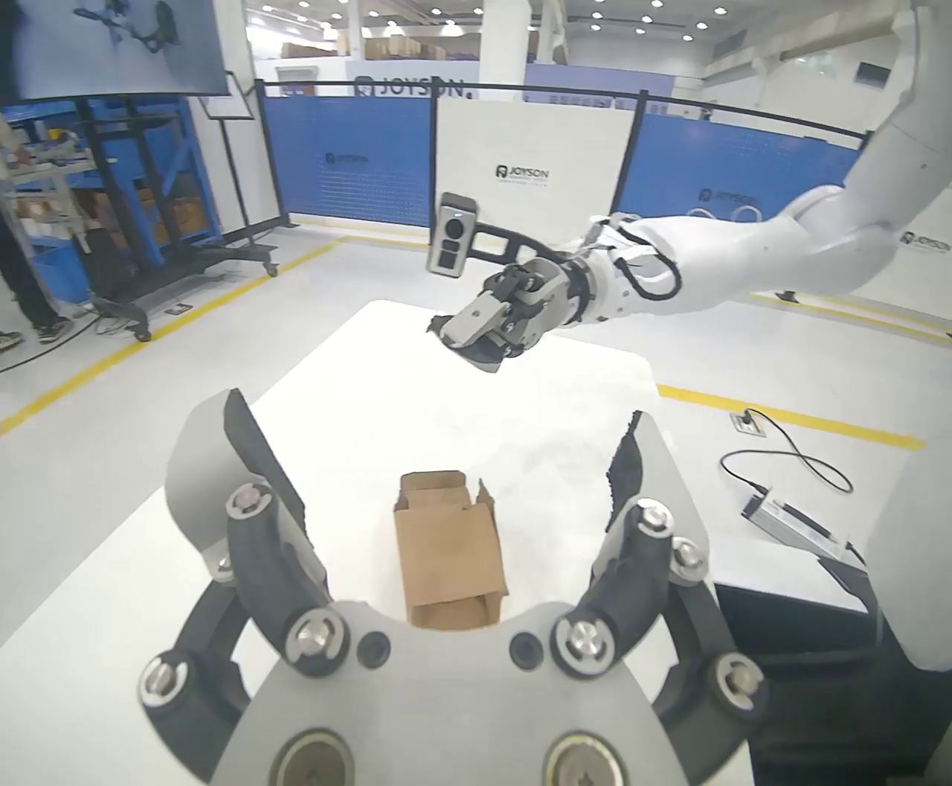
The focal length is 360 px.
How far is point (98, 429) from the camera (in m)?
1.241
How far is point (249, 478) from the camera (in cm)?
8.2
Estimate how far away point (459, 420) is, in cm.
51.4
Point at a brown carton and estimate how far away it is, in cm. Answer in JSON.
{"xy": [448, 539], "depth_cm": 28.6}
